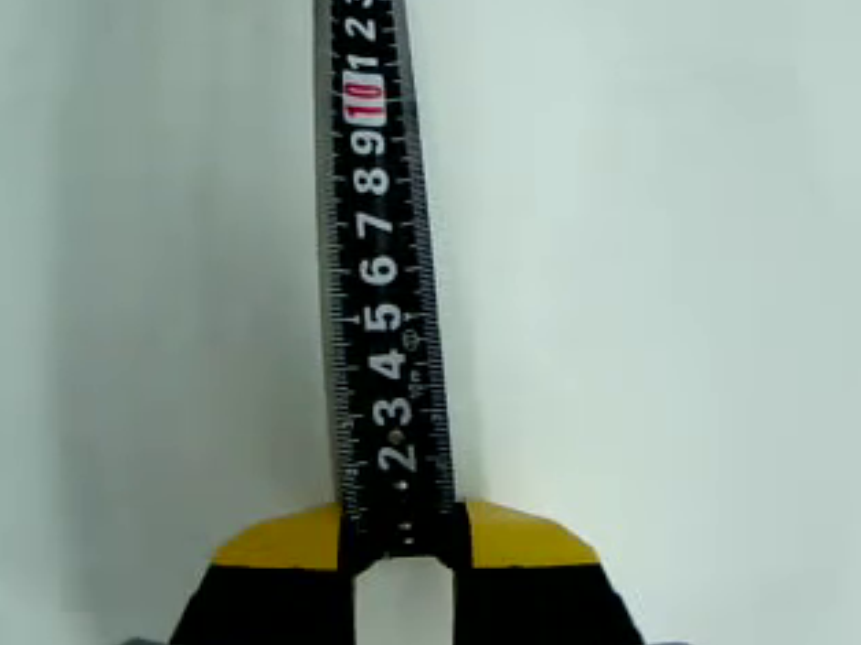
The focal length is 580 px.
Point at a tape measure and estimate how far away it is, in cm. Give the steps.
Position in the image: (382, 311)
Opposite edges: (321, 179), (422, 169)
Apparent size = sqrt((422 - 321)^2 + (179 - 169)^2) = 101 px
Real size ≈ 2.2 cm
Depth = focal length * real size / apparent size = 580 * 2.2 / 101 = 12.6 cm
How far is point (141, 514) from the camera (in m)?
0.125
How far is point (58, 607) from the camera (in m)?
0.119
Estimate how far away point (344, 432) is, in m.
0.108
